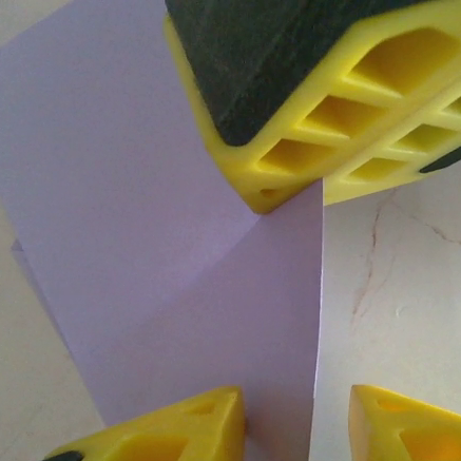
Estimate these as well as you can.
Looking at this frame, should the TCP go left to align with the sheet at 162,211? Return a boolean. True
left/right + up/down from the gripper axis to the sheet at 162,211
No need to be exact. Left: 4 cm and up: 3 cm.
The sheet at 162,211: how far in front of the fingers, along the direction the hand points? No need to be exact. 5 cm.
